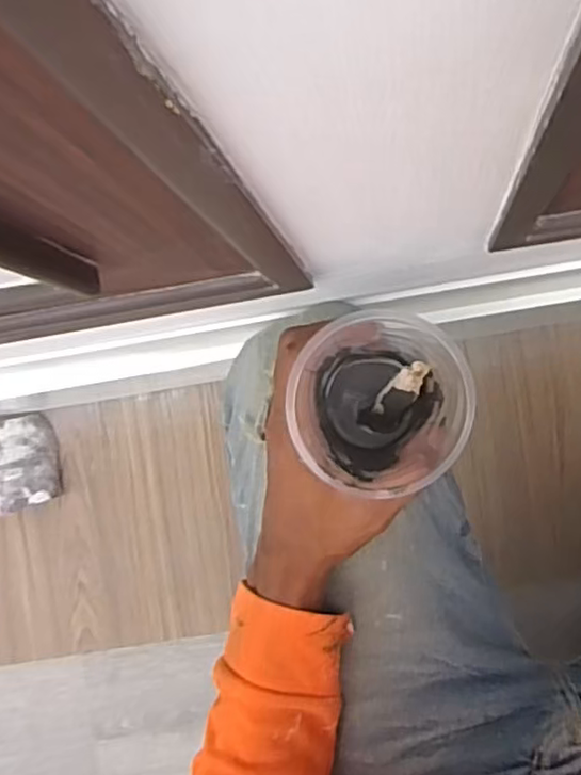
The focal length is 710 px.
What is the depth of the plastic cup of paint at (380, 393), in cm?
39.4
